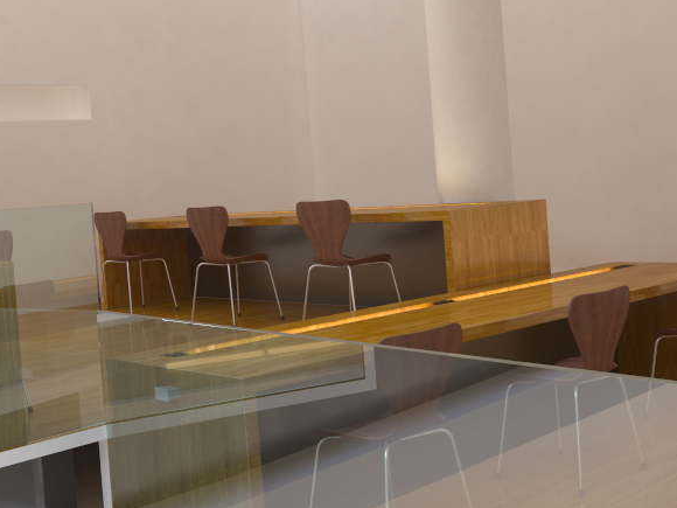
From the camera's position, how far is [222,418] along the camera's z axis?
9.77 ft

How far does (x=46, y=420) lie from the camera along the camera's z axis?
3.40 meters

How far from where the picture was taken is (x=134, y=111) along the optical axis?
7.93m

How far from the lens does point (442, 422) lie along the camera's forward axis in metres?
2.28

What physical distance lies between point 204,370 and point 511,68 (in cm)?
516

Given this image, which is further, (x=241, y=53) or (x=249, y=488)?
(x=241, y=53)

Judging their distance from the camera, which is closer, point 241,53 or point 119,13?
point 119,13

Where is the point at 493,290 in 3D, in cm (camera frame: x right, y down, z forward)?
(71, 16, 484)

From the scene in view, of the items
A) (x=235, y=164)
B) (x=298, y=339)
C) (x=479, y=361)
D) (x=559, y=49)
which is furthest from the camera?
(x=235, y=164)

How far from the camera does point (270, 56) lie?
8.89 metres

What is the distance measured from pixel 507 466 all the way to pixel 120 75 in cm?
629

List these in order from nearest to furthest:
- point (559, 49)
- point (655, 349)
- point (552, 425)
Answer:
point (552, 425), point (655, 349), point (559, 49)

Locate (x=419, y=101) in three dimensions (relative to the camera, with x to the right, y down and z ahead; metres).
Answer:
(0.64, -1.22, 8.27)

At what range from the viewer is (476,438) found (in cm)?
221

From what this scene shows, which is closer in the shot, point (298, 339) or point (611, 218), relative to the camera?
point (298, 339)

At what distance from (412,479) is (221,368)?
0.79 metres

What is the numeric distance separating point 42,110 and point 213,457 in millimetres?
5215

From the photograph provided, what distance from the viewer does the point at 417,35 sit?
8219 millimetres

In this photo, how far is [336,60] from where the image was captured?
29.1 feet

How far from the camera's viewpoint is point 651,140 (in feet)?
22.6

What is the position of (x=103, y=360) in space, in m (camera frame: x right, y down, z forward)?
(-0.81, 0.37, 3.54)

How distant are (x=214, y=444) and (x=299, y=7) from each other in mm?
6687

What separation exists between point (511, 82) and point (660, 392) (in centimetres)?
600
